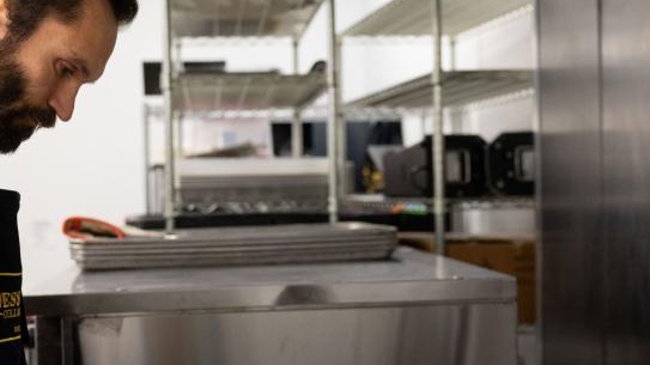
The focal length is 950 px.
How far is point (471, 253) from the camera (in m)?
2.279
